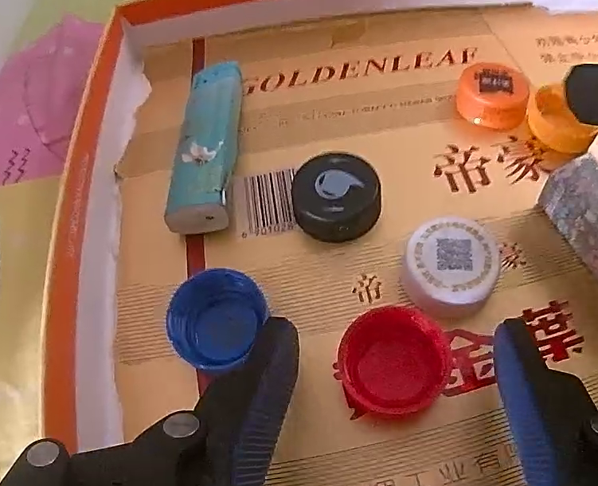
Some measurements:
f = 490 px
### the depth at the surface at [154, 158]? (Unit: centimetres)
19.0 cm

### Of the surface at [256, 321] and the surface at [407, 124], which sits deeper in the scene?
the surface at [407, 124]

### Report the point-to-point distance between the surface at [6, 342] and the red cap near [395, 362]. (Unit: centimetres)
13.7 cm

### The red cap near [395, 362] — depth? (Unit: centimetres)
13.4 cm

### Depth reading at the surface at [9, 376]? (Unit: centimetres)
14.9 cm

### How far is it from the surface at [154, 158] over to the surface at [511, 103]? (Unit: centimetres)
14.2 cm

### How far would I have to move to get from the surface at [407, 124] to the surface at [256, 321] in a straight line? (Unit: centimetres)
9.8 cm

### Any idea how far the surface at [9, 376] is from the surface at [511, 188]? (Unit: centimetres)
19.3 cm

